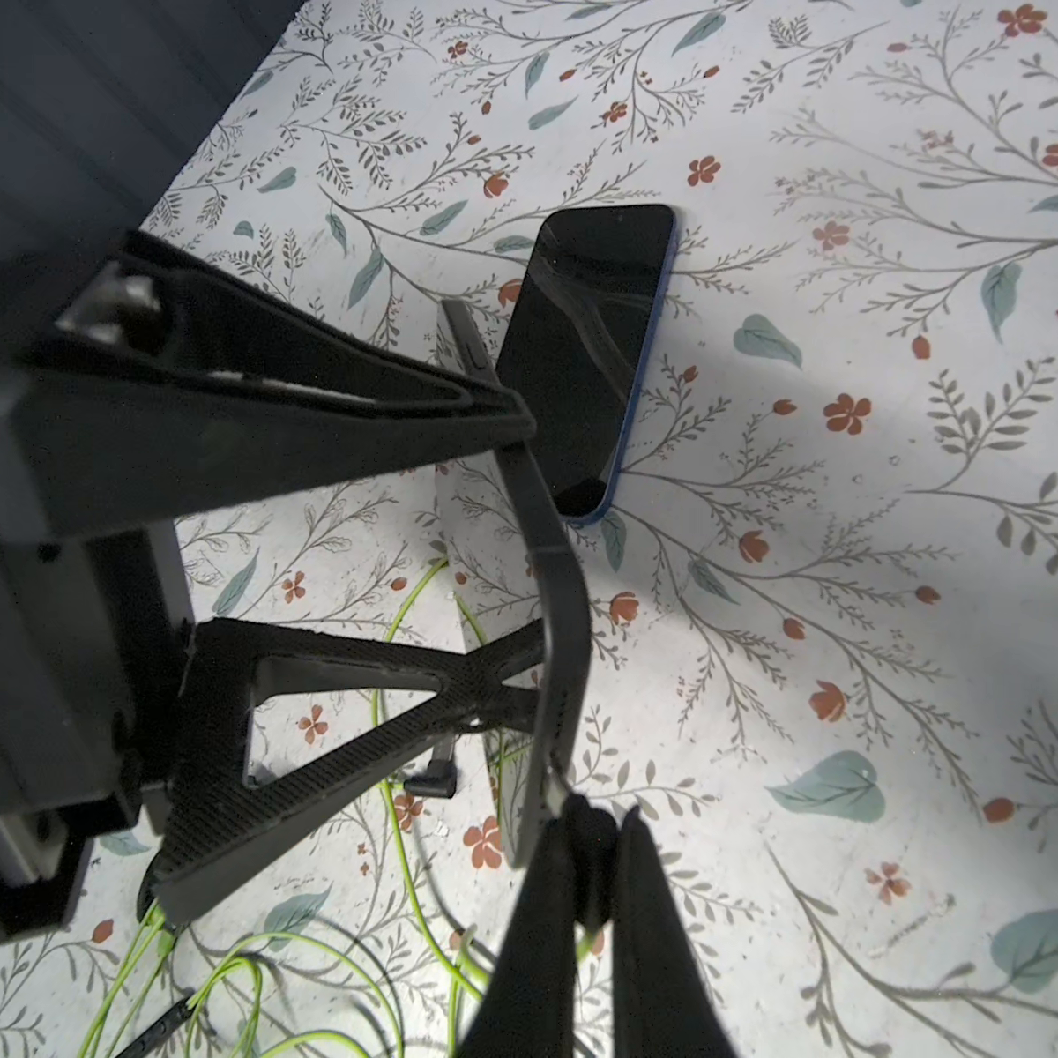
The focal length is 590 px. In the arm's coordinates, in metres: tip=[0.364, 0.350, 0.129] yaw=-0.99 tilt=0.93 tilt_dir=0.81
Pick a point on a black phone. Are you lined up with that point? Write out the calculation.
Black phone: at (590, 299)
Spot straight below the gripper: (606, 858)
Offset right in the picture ≈ -0.036 m
Offset up in the picture ≈ 0.204 m
Picture right, in the arm's axes = (cos(yaw), sin(yaw)) = (cos(-0.99), sin(-0.99)) = (0.549, -0.836)
Picture up, in the arm's axes = (-sin(yaw), cos(yaw)) = (0.836, 0.549)
Move = offset right × picture right + offset up × picture up = -0.036 × (0.549, -0.836) + 0.204 × (0.836, 0.549) = (0.151, 0.142) m
Target = tip + move = (0.364, 0.350) + (0.151, 0.142) = (0.515, 0.492) m
Length of the move = √(0.151² + 0.142²) = 0.207 m
Lined up (within 0.02 m)? 0.207 ≥ 0.02, so no
